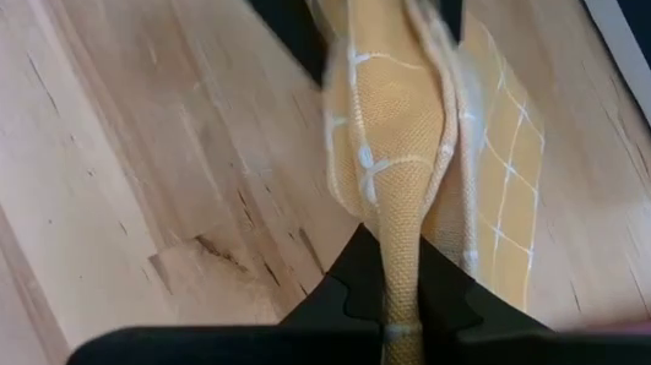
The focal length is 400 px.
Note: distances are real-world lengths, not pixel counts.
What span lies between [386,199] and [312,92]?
14.1 centimetres

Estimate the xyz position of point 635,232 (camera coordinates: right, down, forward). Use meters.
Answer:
(0.214, 0.035, 0.258)

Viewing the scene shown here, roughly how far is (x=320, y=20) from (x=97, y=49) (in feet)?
0.426

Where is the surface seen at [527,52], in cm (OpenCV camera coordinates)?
(13.2, -8.5, 24.6)

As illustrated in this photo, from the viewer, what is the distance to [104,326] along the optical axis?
0.626ft

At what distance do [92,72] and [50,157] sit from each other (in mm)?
44

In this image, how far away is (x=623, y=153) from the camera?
259 mm

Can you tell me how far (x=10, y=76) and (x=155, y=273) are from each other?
0.111 metres

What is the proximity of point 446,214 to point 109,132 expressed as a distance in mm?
167

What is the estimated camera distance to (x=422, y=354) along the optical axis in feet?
0.239

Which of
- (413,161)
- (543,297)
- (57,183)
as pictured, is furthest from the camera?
(543,297)

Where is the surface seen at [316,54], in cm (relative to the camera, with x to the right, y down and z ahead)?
(-0.3, -4.2, 12.8)

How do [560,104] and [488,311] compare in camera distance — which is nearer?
[488,311]

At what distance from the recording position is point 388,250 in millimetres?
86

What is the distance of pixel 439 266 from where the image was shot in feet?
0.258

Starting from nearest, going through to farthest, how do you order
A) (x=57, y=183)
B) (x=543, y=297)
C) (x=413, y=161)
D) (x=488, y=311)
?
(x=488, y=311) → (x=413, y=161) → (x=57, y=183) → (x=543, y=297)

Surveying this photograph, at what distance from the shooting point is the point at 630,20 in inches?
9.08

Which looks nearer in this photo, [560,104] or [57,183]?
[57,183]

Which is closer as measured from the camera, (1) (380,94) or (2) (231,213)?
(1) (380,94)

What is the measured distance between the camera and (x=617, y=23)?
0.240 m

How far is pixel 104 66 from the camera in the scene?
7.67 inches

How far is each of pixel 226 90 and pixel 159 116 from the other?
3.5 centimetres

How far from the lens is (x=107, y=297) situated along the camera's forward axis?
19.2 cm
